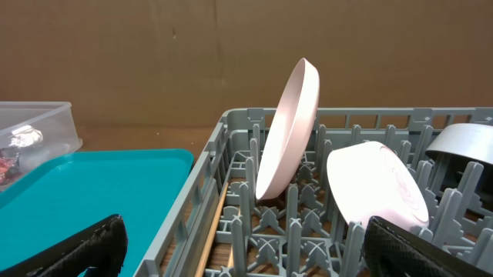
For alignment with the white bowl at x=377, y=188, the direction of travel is right.
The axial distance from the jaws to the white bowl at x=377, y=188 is 11.4 cm.
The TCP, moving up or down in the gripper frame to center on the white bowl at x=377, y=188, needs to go 6.5 cm down.
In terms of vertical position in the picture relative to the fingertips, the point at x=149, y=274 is further down.
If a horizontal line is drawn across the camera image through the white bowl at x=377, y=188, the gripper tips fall below it.
